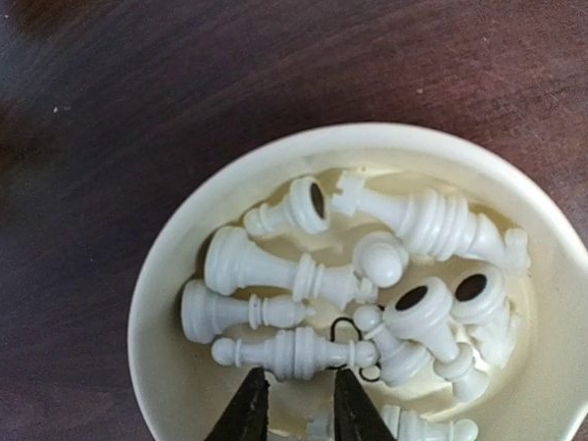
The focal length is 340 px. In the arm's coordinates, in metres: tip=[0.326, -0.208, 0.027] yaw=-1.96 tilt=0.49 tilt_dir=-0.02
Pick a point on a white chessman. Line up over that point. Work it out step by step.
White chessman: at (435, 224)
Spot straight below the gripper: (303, 380)
Gap right in the image ≈ 0.034 m
Gap up in the image ≈ 0.049 m
Image right, in the arm's axes = (cos(yaw), sin(yaw)) = (cos(-1.96), sin(-1.96)) = (-0.379, -0.925)
Image up, in the arm's axes = (-sin(yaw), cos(yaw)) = (0.925, -0.379)
Move = gap right × image right + gap up × image up = 0.034 × (-0.379, -0.925) + 0.049 × (0.925, -0.379) = (0.032, -0.050) m
New position = tip + move = (0.326, -0.208) + (0.032, -0.050) = (0.358, -0.258) m
Length of the move = √(0.032² + (-0.050)²) = 0.059 m
Already lined up (within 0.02 m)? 0.059 ≥ 0.02, so no
